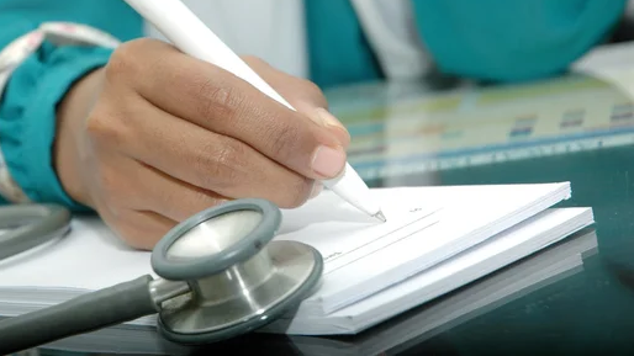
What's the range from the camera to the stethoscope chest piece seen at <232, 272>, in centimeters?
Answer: approx. 31.4cm
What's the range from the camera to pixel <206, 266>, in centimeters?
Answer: approx. 30.0cm
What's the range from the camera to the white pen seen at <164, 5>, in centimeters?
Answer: approx. 36.7cm
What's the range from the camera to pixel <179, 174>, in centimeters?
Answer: approx. 37.7cm
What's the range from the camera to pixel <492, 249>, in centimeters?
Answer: approx. 33.5cm
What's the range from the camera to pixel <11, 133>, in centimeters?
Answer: approx. 48.0cm
